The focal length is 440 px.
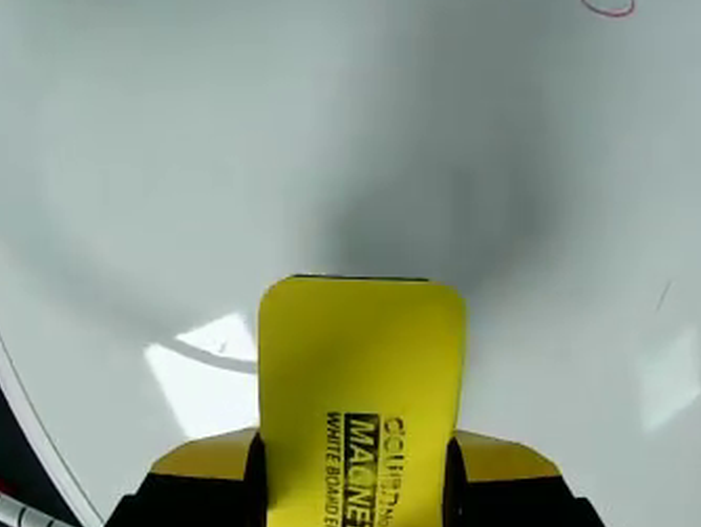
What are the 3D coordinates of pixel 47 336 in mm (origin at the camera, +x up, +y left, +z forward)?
(-38, 149, 179)

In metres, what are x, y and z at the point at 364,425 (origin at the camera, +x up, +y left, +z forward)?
(-0.036, -0.003, 0.095)

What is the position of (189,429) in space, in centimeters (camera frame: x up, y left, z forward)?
(-7.7, 7.4, 18.6)

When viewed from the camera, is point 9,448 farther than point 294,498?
Yes

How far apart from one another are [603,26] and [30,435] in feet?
1.237

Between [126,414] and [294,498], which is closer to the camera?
[294,498]

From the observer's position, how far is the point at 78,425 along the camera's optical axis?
0.603ft

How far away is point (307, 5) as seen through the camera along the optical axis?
0.560 ft

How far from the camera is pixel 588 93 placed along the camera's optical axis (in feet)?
0.593

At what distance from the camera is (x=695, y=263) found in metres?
0.193

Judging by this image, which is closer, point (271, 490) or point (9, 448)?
point (271, 490)

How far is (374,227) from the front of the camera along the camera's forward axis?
0.182 meters

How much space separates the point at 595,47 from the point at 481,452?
19.8cm

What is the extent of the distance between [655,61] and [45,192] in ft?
1.055

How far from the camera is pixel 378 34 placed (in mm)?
174

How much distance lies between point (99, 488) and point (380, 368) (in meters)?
0.195

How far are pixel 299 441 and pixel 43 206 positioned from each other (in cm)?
16.9

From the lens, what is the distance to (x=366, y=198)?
18.0 cm

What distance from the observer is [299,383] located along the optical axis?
0.313 feet

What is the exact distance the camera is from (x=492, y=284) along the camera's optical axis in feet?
0.613
